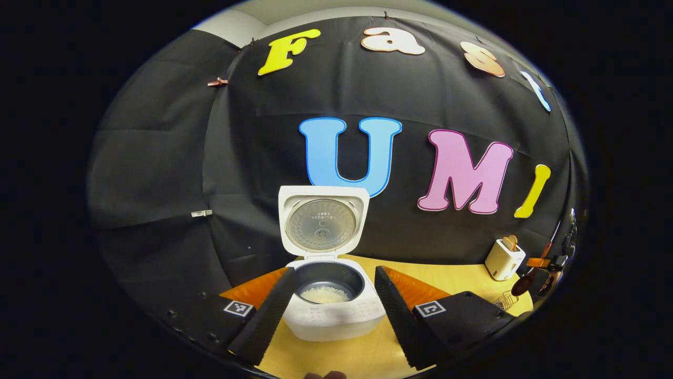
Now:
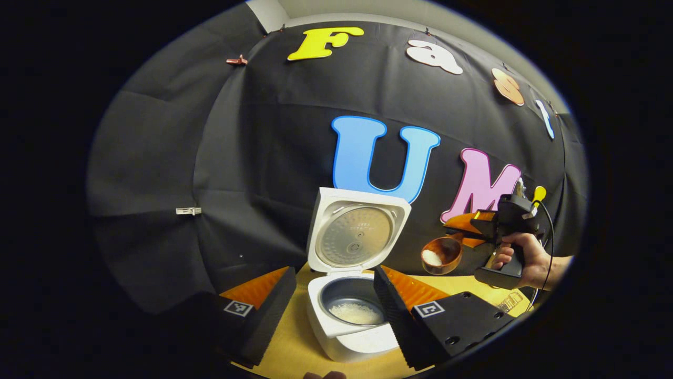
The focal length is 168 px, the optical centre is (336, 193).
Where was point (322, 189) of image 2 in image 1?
[282, 187]
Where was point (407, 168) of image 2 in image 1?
[371, 158]
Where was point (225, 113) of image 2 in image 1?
[218, 130]
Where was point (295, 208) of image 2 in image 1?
hidden
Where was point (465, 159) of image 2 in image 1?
[434, 141]
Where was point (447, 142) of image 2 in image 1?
[412, 127]
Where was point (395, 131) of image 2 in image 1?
[355, 125]
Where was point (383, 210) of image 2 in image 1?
[338, 201]
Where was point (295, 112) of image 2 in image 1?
[271, 122]
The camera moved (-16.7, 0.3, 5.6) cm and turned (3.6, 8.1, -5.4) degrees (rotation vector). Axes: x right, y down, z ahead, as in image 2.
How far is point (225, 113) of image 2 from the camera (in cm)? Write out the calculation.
Match in image 1: (218, 130)
Lens distortion: too large to triangulate
Depth ~ 48.3 cm
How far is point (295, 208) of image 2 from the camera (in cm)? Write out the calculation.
Match in image 1: hidden, so can't triangulate
Depth ~ 59.3 cm
